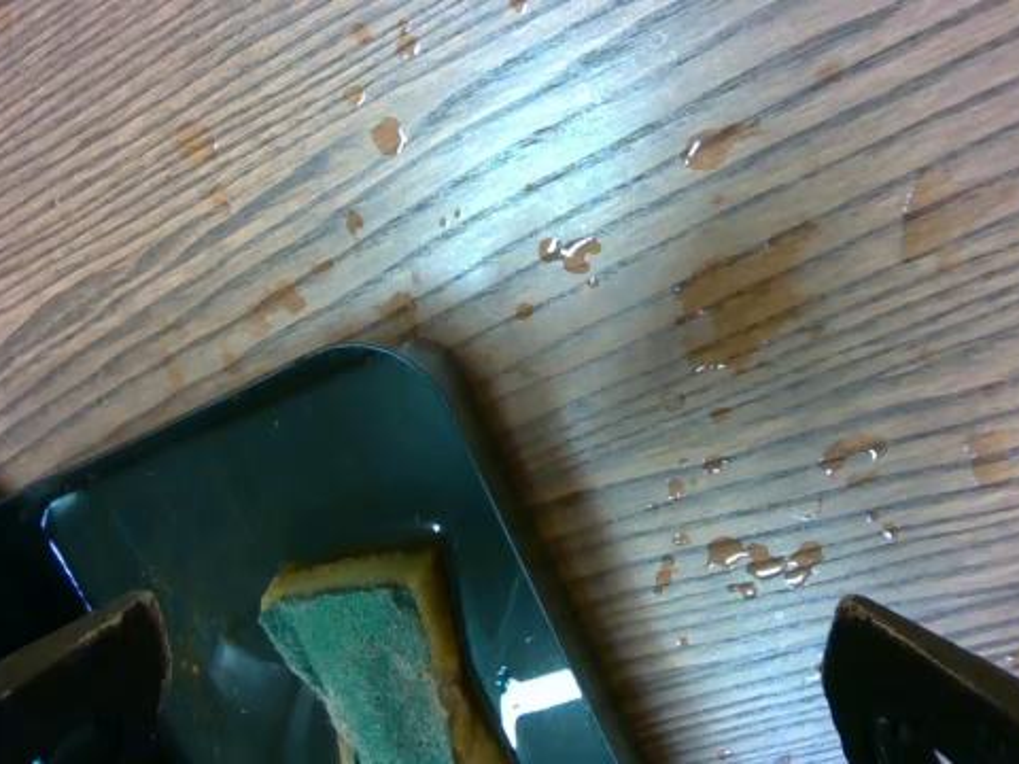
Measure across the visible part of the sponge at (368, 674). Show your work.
Actual size ≈ 4.9 cm
Edges: (314, 693), (463, 643)
Size in the image = √((463 - 314)² + (693 - 643)²) = 157 px
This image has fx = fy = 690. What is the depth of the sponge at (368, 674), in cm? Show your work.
Depth = focal length · actual size / size in the image = 690 · 4.9 / 157 = 21.5 cm
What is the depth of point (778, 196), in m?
0.18
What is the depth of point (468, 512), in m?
0.21
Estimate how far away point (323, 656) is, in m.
0.21
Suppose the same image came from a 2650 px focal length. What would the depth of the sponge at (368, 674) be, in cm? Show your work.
Depth = focal length · actual size / size in the image = 2650 · 4.9 / 157 = 82.7 cm
